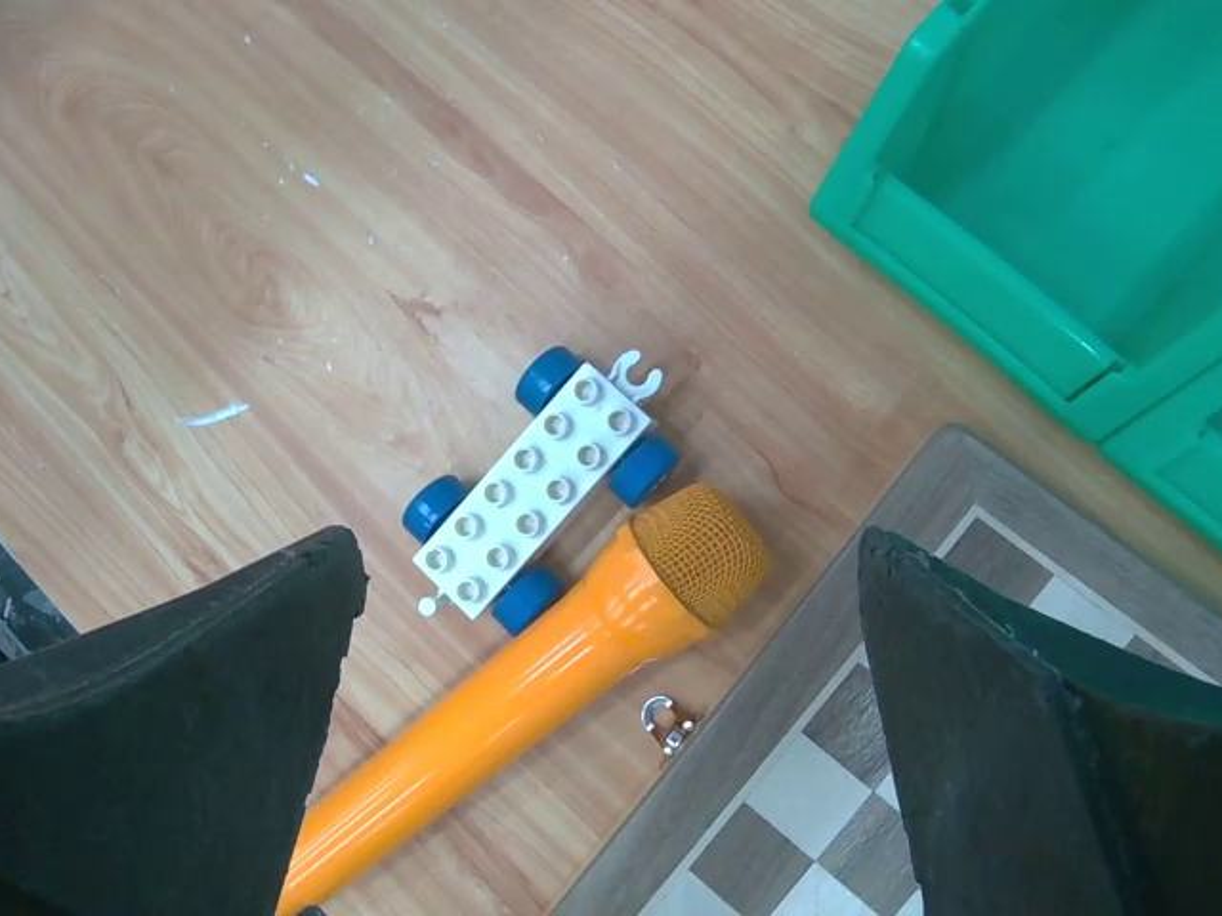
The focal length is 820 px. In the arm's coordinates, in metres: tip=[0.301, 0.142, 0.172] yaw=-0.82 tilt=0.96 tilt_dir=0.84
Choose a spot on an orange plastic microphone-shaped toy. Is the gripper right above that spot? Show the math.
Orange plastic microphone-shaped toy: at (678, 571)
Spot straight below the gripper: (665, 536)
Error right in the image ≈ 0.004 m
Error up in the image ≈ -0.010 m
Image right, in the arm's axes = (cos(yaw), sin(yaw)) = (cos(-0.82), sin(-0.82)) = (0.682, -0.731)
Image up, in the arm's axes = (-sin(yaw), cos(yaw)) = (0.731, 0.682)
Move = error right * image right + error up * image up = 0.004 * (0.682, -0.731) + (-0.010) * (0.731, 0.682) = (-0.005, -0.010) m
Goal = tip + move = (0.301, 0.142) + (-0.005, -0.010) = (0.296, 0.132) m
Length of the move = sqrt((-0.005)^2 + (-0.010)^2) = 0.011 m
Lined up (within 0.02 m)? 0.011 < 0.02, so yes
